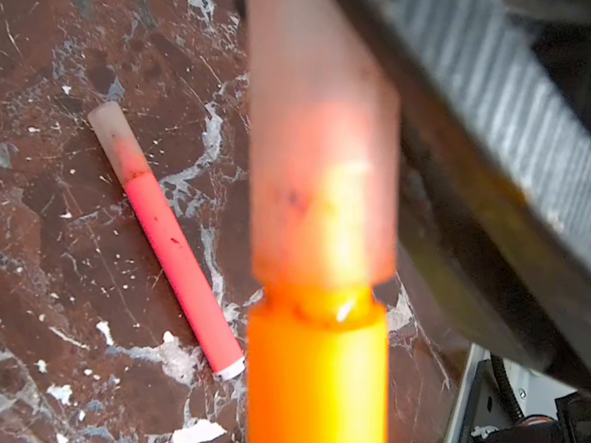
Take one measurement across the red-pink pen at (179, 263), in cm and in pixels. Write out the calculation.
Actual size ≈ 13.4 cm
Edges: (101, 106), (235, 376)
Apparent size = √((235 − 101)² + (376 − 106)²) = 301 px
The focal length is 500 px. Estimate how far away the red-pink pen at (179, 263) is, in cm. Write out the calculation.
Depth = focal length × actual size / apparent size = 500 × 13.4 / 301 = 22.3 cm
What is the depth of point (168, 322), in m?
0.229
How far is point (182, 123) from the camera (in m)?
0.282
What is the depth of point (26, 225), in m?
0.197
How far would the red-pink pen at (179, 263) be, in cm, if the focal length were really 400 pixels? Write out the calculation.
Depth = focal length × actual size / apparent size = 400 × 13.4 / 301 = 17.8 cm
